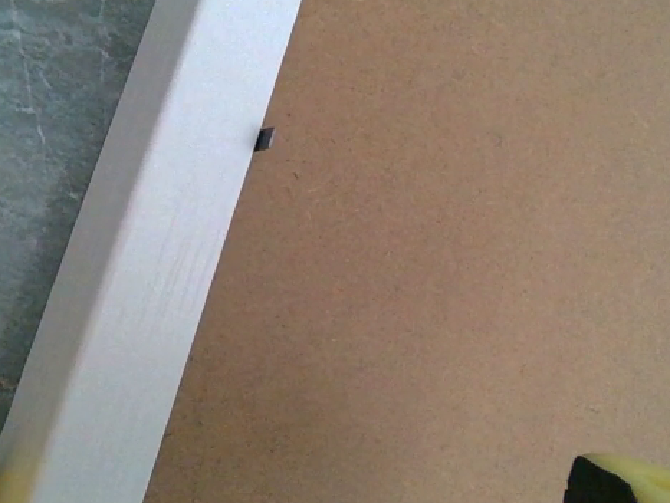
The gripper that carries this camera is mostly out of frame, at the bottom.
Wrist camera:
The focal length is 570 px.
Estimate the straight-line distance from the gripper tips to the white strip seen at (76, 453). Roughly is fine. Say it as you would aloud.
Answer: Three centimetres
